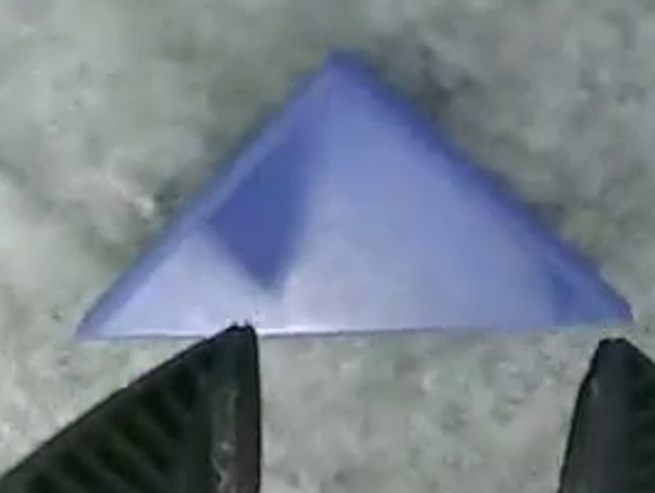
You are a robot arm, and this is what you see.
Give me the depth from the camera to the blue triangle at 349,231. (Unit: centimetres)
The camera is 13.0 cm from the blue triangle at 349,231.

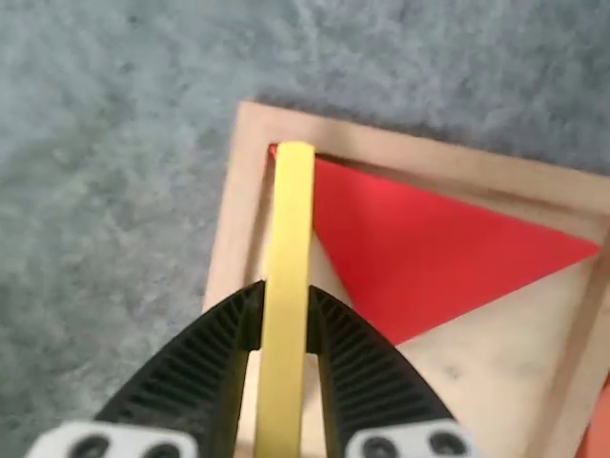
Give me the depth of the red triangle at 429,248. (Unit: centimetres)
The camera is 12.5 cm from the red triangle at 429,248.

